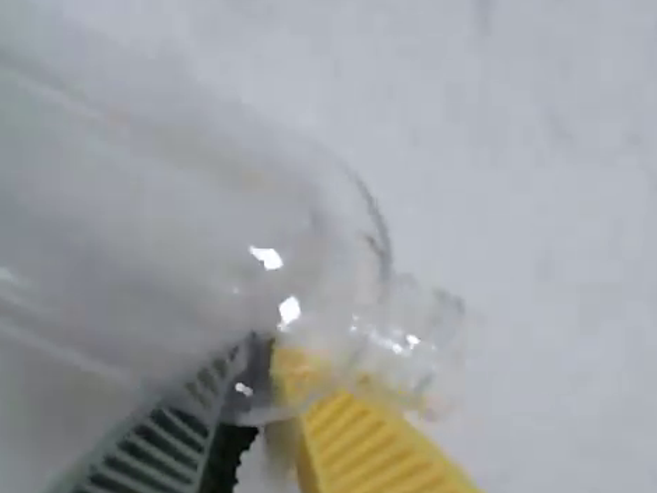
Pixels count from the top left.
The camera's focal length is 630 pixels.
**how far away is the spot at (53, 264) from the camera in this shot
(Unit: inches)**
Approximately 4.6 inches.

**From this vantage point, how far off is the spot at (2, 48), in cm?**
Approximately 10.8 centimeters.

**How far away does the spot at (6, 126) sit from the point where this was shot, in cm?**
Approximately 11.2 centimeters.

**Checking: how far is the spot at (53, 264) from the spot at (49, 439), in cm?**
Approximately 4.1 centimeters.

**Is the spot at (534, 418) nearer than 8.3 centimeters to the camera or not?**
Nope.

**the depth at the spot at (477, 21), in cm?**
Approximately 10.0 centimeters.

